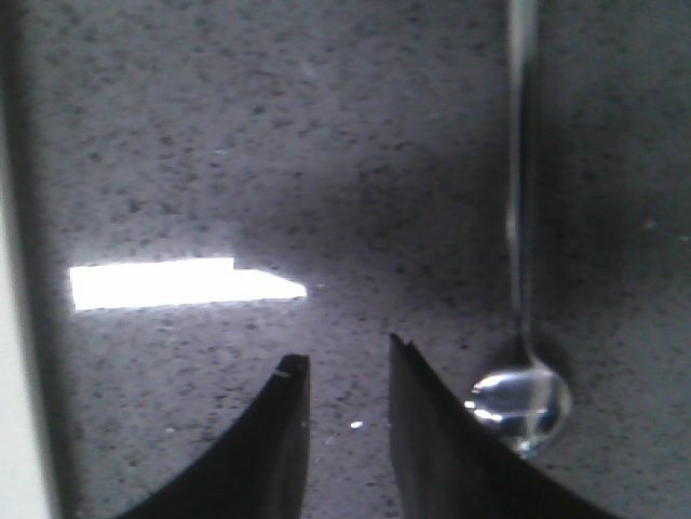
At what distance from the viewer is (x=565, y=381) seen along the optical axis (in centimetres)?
18.8

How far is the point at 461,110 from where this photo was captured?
172 mm

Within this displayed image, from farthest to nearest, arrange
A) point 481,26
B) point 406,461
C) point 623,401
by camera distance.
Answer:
point 623,401
point 481,26
point 406,461

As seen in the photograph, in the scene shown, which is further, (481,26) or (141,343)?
(141,343)

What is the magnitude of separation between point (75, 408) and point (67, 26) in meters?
0.132

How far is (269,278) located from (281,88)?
0.064 m

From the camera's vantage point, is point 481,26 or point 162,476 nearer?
point 481,26

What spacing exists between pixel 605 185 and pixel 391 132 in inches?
2.82

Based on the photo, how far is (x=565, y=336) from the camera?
18.5cm

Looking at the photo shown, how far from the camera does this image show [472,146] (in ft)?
0.571

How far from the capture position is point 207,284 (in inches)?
7.33

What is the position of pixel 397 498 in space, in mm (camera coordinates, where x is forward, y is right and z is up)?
(199, 21, -93)

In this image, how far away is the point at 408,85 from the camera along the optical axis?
0.562 ft

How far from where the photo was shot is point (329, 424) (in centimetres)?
19.4

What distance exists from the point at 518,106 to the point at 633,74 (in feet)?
0.119

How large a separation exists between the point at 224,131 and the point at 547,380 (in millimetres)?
140

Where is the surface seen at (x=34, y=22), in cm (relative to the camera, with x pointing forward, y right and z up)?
(17.2, -9.9, 7.2)

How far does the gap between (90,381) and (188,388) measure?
36 millimetres

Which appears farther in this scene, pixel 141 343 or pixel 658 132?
pixel 141 343

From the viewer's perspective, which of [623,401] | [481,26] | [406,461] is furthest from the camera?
[623,401]

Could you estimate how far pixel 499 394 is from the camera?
0.621ft

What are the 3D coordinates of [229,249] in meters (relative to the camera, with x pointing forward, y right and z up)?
(0.184, -0.039, -0.001)

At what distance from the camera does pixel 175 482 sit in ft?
0.228
